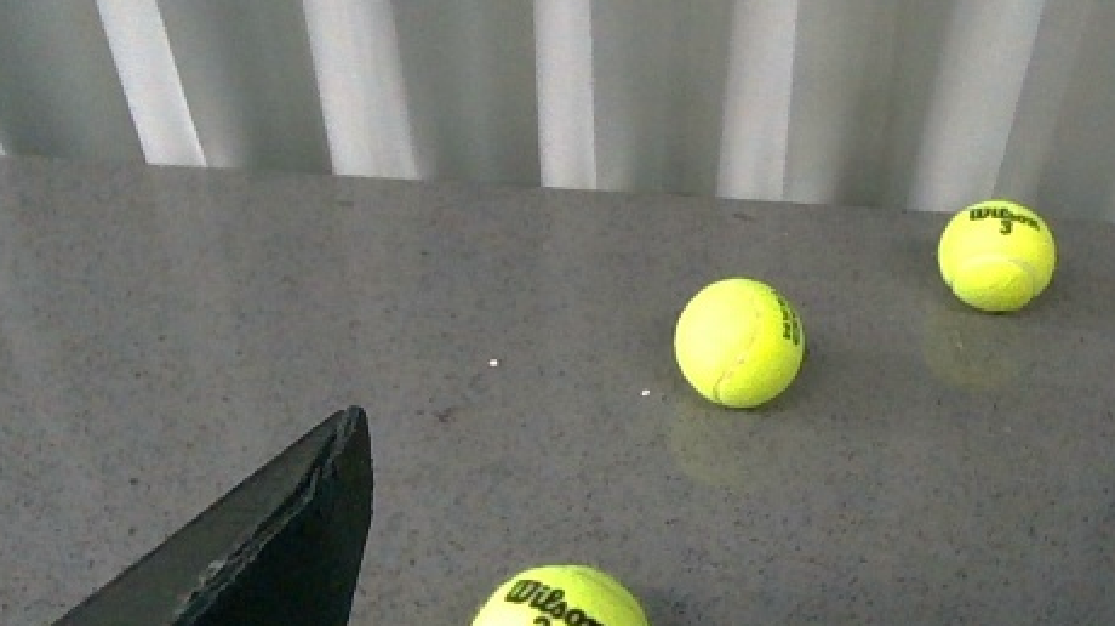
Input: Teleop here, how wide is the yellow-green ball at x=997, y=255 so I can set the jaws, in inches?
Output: 2.7 inches
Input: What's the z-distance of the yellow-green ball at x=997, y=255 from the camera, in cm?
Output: 57.2 centimetres
